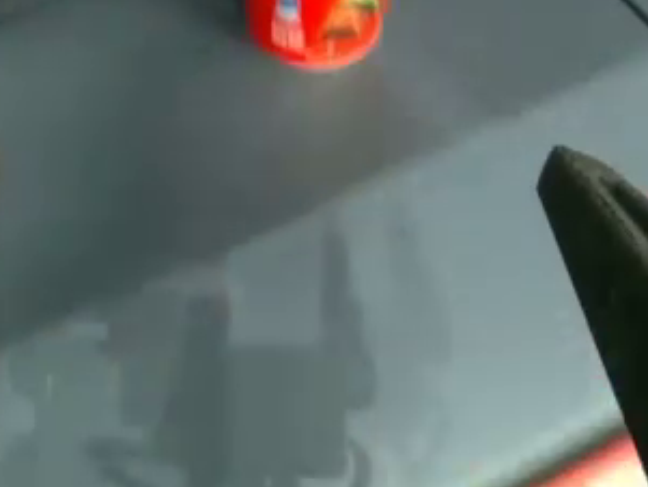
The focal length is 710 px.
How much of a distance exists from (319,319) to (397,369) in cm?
3.3

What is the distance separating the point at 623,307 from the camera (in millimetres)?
106

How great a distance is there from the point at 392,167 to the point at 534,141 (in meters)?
0.061

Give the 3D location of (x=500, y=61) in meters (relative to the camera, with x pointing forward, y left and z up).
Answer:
(0.328, -0.076, 0.081)

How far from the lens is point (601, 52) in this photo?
0.335 meters

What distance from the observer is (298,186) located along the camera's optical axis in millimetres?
294

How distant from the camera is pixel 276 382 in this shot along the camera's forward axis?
26.3cm

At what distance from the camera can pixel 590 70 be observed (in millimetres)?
331

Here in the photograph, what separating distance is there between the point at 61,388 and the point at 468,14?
24.1cm

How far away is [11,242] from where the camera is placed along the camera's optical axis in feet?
0.889

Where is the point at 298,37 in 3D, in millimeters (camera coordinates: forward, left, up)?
(300, 12, 87)

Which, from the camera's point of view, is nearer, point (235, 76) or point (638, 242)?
point (638, 242)

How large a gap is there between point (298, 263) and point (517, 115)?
117 millimetres

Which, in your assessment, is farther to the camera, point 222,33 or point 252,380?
point 222,33

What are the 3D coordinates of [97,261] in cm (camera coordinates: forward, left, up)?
(27.2, 9.0, -0.8)

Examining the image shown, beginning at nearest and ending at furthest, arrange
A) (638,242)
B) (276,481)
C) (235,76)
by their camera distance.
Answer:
(638,242), (276,481), (235,76)

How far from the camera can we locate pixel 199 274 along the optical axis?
0.903ft

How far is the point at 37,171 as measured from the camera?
283 millimetres

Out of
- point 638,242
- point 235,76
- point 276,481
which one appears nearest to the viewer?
point 638,242

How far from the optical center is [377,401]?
0.264m

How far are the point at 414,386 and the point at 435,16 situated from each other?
17.0 centimetres

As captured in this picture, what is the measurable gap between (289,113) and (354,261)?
7.2 centimetres
